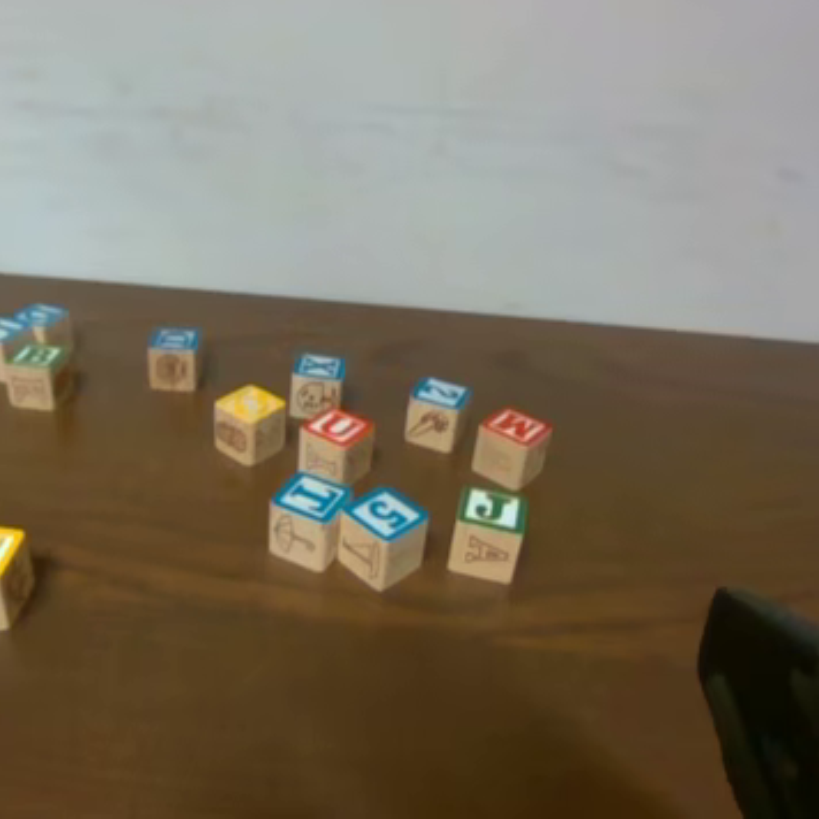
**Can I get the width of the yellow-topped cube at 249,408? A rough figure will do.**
Looks like 4 cm.

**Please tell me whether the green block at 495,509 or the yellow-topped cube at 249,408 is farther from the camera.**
The yellow-topped cube is the farther one.

